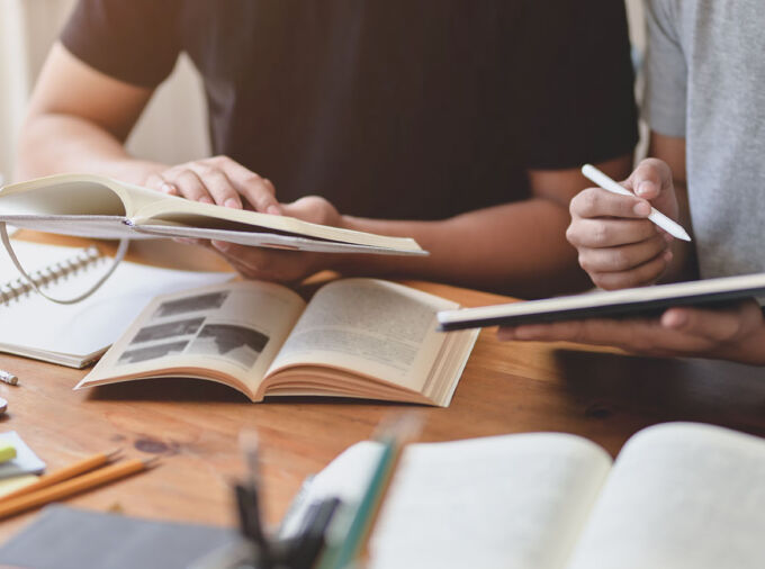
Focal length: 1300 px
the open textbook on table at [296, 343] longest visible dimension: 27.0 centimetres
